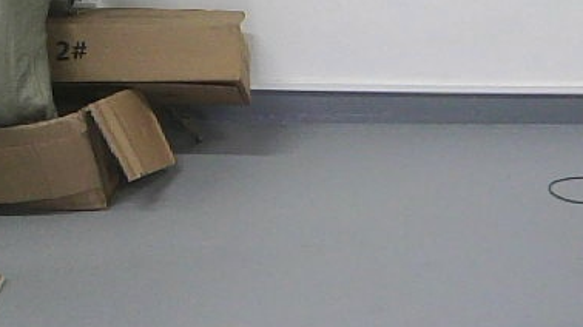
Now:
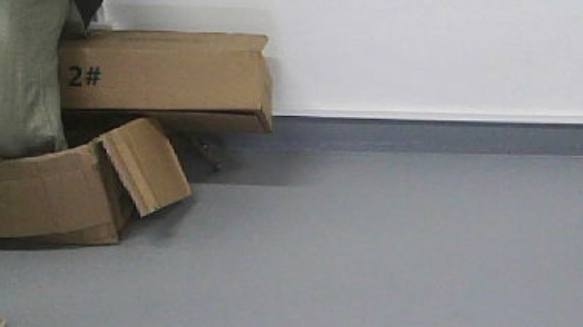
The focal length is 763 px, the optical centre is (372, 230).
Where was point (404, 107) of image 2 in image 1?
[376, 79]
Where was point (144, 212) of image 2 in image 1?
[131, 177]
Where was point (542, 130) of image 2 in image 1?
[506, 100]
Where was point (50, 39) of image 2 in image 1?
[38, 15]
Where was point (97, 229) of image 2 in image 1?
[87, 194]
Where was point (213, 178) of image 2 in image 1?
[195, 148]
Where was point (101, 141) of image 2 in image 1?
[89, 110]
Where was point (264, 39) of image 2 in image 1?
[241, 15]
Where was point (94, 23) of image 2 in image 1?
[79, 2]
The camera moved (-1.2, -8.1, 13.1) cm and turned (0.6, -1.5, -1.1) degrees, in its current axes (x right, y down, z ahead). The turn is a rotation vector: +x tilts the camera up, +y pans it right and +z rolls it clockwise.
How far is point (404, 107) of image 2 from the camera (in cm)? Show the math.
Same point in image 1: (376, 79)
Lens distortion: small
Without the rotation = (376, 79) rotated by (-0.6, 1.5, 1.1) degrees = (399, 88)
Shift in y = 88 - 107 = -19 px
Pixels from centre = 88 - 230 = -142 px
Depth = (focal length * move down - pixels from centre * move ahead) / shift = (763 * (-8.1) - (-142) * 13.1) / (-19) = (-6180.3 - (-1860.2)) / (-19) = -4320.1 / (-19) = 227.4 cm
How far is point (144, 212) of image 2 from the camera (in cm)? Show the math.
Same point in image 1: (131, 177)
Lens distortion: small
Without the rotation = (131, 177) rotated by (-0.6, 1.5, 1.1) degrees = (154, 181)
Shift in y = 181 - 212 = -31 px
Pixels from centre = 181 - 230 = -49 px
Depth = (focal length * move down - pixels from centre * move ahead) / shift = (763 * (-8.1) - (-49) * 13.1) / (-31) = (-6180.3 - (-641.9)) / (-31) = -5538.4 / (-31) = 178.7 cm
